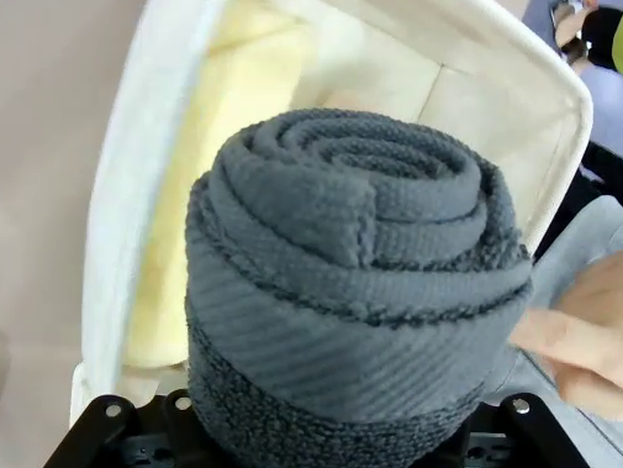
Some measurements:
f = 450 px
Distance between the point at x=177, y=129 and the point at x=392, y=315 please
A: 45 mm
B: 94 mm
C: 412 mm
D: 197 mm
B

The point at x=177, y=129 — depth?
A: 131 mm
B: 288 mm
C: 60 mm
A

which is nearer, the point at x=610, y=94 or the point at x=383, y=303
A: the point at x=610, y=94
B: the point at x=383, y=303
B

the camera and the point at x=437, y=422 more than 39 mm apart?
A: Yes
B: No
A

What is the distance between the camera and the point at x=392, y=315?
A: 69 mm
B: 16 mm
C: 33 mm
D: 8 mm
A

From the camera, how far is the point at x=602, y=4?
A: 1446 mm
B: 760 mm
C: 5224 mm
D: 2748 mm
A

The point at x=468, y=424 — depth?
A: 291 mm
B: 136 mm
C: 199 mm
D: 93 mm
D

